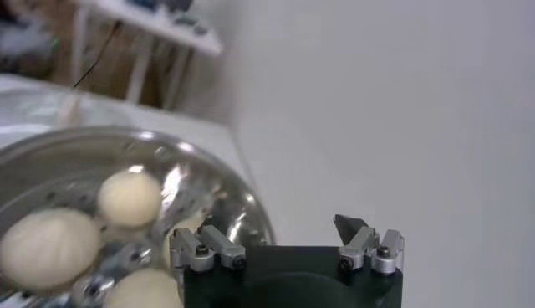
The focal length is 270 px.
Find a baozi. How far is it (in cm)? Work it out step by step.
Pixel: (129, 198)
Opposite edges: (127, 228), (132, 172)
Size in the image = sqrt((132 - 127)^2 + (228 - 172)^2) = 56 px
Physical size ≈ 6.8 cm
Depth = focal length * physical size / size in the image = 270 * 6.8 / 56 = 32.8 cm
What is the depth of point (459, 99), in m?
0.364
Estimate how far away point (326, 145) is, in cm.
54.6
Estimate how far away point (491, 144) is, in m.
0.329
